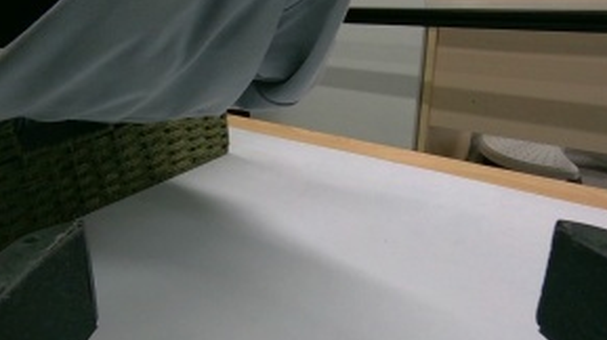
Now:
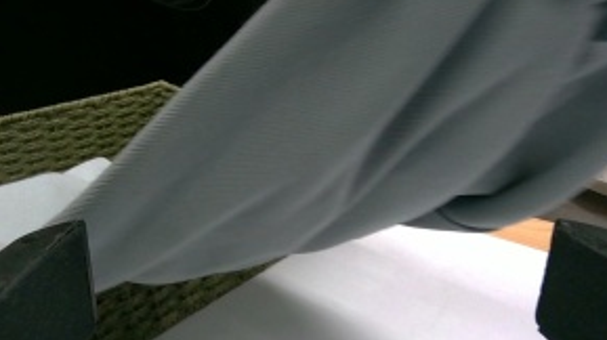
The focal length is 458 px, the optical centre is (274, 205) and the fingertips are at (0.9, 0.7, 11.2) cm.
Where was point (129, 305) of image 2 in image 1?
[58, 185]
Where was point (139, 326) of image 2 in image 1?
[67, 204]
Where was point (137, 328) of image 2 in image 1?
[65, 205]
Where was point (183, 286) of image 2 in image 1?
[103, 177]
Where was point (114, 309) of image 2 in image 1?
[46, 184]
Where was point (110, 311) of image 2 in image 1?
[43, 186]
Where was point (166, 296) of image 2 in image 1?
[89, 184]
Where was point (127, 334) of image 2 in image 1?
[56, 209]
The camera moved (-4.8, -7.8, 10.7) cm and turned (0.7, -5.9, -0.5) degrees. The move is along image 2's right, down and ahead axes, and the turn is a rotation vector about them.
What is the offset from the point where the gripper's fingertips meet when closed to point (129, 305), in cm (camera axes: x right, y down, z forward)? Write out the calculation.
In image 1: (58, 185)
Lens distortion: small
Corrected for the turn = (58, 185) rotated by (-0.7, 5.9, 0.5) degrees = (113, 190)
Parallax in y = 190 - 305 = -115 px
Pixels from centre = 190 - 205 = -15 px
Depth = (focal length * move down - pixels from centre * move ahead) / parallax = (458 * (-7.8) - (-15) * 10.7) / (-115) = (-3572.4 - (-160.5)) / (-115) = -3411.9 / (-115) = 29.7 cm
Right of the camera = (x - centre x) * depth / focal length = (129 - 274) * 29.7 / 458 = -9.4 cm
Down from the camera = (y - centre y) * depth / focal length = (305 - 205) * 29.7 / 458 = 6.5 cm
From the fingertips = (right, down, depth) - fingertips = (-9.4, 6.5, 29.7) - (0.9, 0.7, 11.2) = (-10.3, 5.8, 18.5) cm
Between the fingers? no
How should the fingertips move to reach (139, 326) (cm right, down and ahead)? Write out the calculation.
In image 1: (67, 204)
Lens distortion: small
Corrected for the turn = (67, 204) rotated by (-0.7, 5.9, 0.5) degrees = (121, 208)
Parallax in y = 208 - 326 = -118 px
Pixels from centre = 208 - 205 = 3 px
Depth = (focal length * move down - pixels from centre * move ahead) / parallax = (458 * (-7.8) - 3 * 10.7) / (-118) = (-3572.4 - 32.1) / (-118) = -3604.5 / (-118) = 30.5 cm
Right of the camera = (x - centre x) * depth / focal length = (139 - 274) * 30.5 / 458 = -9.0 cm
Down from the camera = (y - centre y) * depth / focal length = (326 - 205) * 30.5 / 458 = 8.1 cm
From the fingertips = (right, down, depth) - fingertips = (-9.0, 8.1, 30.5) - (0.9, 0.7, 11.2) = (-9.9, 7.4, 19.3) cm
Between the fingers? no
